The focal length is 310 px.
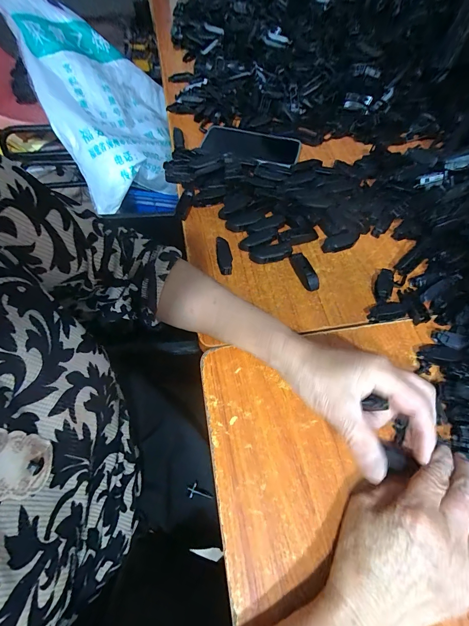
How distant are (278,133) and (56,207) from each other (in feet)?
1.414

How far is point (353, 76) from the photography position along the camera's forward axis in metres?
0.571

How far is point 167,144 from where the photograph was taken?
91.9cm

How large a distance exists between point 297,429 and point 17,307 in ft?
0.875

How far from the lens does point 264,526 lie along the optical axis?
27.1cm

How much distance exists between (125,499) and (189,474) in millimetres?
94

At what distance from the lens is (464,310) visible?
1.136 ft

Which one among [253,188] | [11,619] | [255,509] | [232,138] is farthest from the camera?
[232,138]

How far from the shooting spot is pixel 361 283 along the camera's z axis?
15.77 inches

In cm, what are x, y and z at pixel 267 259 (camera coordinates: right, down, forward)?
(4.4, -7.1, 40.7)

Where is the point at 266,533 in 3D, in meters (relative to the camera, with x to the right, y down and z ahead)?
(0.028, 0.194, 0.268)

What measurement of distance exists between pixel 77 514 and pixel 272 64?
74.0 centimetres

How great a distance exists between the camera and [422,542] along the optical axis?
21.8cm

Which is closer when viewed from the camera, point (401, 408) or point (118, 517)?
point (401, 408)

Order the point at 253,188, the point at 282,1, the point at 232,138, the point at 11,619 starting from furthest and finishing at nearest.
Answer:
the point at 282,1
the point at 232,138
the point at 253,188
the point at 11,619

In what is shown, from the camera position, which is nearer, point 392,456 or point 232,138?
point 392,456

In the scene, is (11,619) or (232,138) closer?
(11,619)

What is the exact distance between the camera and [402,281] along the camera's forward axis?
0.402 m

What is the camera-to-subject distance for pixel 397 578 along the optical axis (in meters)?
0.216

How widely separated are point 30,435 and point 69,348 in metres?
0.071

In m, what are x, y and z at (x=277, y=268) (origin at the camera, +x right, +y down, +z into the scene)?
(0.057, -0.059, 0.407)

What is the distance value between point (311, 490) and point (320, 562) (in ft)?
0.174

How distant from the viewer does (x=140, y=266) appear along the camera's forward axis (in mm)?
326
